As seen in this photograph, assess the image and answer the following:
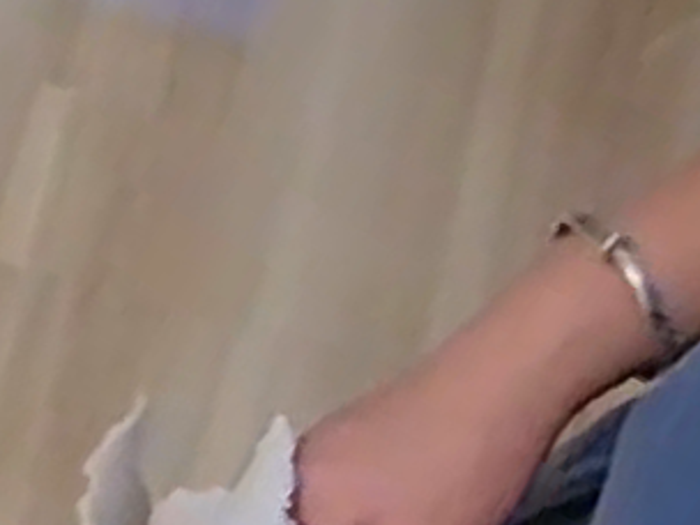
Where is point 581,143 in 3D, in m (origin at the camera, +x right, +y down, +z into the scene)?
(0.298, -0.154, 1.984)

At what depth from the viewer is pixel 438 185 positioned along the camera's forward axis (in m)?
2.037

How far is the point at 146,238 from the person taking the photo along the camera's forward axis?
1.439m

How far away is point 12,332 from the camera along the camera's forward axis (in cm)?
141.4

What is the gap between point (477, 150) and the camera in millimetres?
2005

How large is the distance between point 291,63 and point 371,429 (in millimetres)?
1618

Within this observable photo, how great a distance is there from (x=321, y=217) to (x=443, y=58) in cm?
29.6

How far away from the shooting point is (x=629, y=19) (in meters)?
1.874

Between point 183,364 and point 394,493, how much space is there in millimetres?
1038

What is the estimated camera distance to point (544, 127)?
1.977 meters

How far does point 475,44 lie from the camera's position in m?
1.909

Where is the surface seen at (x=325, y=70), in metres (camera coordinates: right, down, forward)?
(-0.033, -0.255, 1.998)

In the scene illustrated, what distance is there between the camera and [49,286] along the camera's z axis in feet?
4.641

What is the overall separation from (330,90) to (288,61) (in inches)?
2.69

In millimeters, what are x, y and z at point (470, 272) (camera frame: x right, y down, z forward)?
(165, 14, 2092)

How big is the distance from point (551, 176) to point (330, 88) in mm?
313

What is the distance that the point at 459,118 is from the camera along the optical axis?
6.497 feet

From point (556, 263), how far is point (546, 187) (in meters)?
1.600
